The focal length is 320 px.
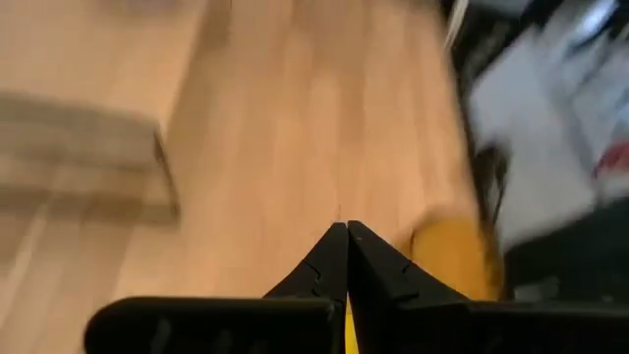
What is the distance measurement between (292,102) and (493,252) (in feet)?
1.240

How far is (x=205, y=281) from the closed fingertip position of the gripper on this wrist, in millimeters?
283

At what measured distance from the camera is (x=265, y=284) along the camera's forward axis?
1.178ft

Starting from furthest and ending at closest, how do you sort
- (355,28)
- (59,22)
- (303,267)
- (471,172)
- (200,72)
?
(355,28), (471,172), (200,72), (59,22), (303,267)

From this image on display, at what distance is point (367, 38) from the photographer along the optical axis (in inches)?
24.52

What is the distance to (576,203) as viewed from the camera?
1.631 ft

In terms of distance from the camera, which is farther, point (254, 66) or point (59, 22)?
point (254, 66)

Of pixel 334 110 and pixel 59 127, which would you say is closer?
pixel 59 127

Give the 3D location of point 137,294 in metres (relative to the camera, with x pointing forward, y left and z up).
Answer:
(0.320, 0.183, -0.116)

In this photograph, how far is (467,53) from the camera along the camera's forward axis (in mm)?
702

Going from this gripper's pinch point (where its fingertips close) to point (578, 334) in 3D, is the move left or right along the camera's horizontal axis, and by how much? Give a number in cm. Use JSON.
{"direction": "right", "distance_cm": 1.9}

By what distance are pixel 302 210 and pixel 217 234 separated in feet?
0.356

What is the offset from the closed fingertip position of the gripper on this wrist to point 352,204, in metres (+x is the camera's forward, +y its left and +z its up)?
(0.330, -0.038, -0.013)

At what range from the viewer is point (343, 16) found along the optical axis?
63.5 cm

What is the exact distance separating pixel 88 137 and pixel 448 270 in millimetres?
432

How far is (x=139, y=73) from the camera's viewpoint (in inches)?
10.63

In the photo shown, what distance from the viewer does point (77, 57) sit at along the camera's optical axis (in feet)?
0.851

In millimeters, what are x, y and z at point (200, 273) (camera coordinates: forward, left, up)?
(345, 127, -102)

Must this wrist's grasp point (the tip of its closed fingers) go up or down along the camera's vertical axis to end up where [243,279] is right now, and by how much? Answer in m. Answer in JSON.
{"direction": "down", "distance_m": 0.092}

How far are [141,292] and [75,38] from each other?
242mm

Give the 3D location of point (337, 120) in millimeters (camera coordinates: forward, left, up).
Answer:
(503, -32, 95)

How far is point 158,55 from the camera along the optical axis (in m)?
0.284

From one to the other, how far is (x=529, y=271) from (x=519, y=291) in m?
0.040

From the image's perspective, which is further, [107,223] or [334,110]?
[334,110]

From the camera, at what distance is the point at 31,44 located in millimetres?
253

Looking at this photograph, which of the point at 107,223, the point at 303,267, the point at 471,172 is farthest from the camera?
the point at 471,172

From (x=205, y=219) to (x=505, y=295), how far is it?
1.373 feet
